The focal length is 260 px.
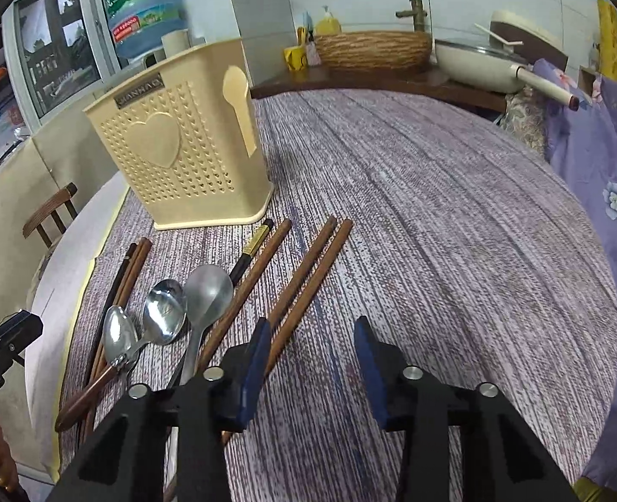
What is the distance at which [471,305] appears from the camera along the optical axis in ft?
0.458

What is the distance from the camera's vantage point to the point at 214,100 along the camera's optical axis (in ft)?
0.471

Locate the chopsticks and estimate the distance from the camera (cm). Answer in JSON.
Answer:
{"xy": [300, 274], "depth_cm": 17.5}

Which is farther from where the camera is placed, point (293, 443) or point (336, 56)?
point (336, 56)

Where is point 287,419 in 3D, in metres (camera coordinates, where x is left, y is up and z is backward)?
(0.011, -0.087, -0.116)

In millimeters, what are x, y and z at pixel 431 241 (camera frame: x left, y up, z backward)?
(-91, 7, -179)

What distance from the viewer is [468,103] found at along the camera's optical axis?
1.608ft

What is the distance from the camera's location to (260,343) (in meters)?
0.098

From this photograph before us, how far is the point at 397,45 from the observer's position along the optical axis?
0.506 meters

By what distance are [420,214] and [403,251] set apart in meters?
0.044

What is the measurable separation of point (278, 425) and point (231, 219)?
0.564 feet

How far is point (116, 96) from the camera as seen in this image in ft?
0.433

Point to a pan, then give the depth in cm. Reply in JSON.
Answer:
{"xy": [482, 62], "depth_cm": 39.5}

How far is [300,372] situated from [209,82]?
0.183m

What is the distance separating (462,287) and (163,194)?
0.254m

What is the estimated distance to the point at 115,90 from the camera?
127 mm

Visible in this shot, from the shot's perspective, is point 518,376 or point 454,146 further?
point 454,146

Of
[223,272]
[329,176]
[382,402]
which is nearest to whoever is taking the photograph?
[382,402]

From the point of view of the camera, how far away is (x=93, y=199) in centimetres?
36.6
